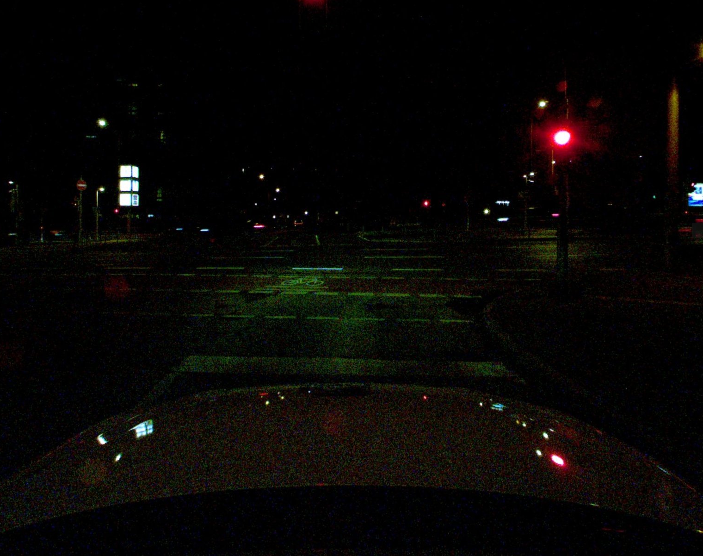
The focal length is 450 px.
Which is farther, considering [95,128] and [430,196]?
[95,128]

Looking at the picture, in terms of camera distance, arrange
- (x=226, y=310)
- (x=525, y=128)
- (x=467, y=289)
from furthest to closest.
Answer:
(x=525, y=128) → (x=467, y=289) → (x=226, y=310)

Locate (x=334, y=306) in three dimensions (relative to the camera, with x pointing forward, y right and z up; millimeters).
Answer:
(7965, -316, -481)

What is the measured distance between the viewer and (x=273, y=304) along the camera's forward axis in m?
8.07

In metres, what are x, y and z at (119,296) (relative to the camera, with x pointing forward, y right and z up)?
(8.62, -4.50, -0.36)

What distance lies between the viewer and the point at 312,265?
14265 mm

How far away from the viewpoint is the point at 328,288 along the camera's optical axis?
9802mm

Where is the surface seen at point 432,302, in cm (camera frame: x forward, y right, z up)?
(845, 147, -41)

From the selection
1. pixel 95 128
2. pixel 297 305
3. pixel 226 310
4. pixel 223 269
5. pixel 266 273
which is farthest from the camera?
pixel 95 128

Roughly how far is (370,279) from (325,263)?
414 centimetres

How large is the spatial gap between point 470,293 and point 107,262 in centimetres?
1331

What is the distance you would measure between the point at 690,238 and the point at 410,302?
12.1m

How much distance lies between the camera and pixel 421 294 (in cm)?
923

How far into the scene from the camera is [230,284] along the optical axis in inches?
402

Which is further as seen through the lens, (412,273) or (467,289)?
(412,273)

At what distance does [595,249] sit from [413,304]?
13.5 m

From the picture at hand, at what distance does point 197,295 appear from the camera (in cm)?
893

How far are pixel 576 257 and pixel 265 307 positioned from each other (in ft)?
41.8

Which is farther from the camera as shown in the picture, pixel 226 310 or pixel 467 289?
pixel 467 289

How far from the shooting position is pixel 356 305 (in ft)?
26.5

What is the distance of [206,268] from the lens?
13.5 meters

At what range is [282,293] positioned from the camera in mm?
9114

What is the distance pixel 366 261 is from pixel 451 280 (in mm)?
4872
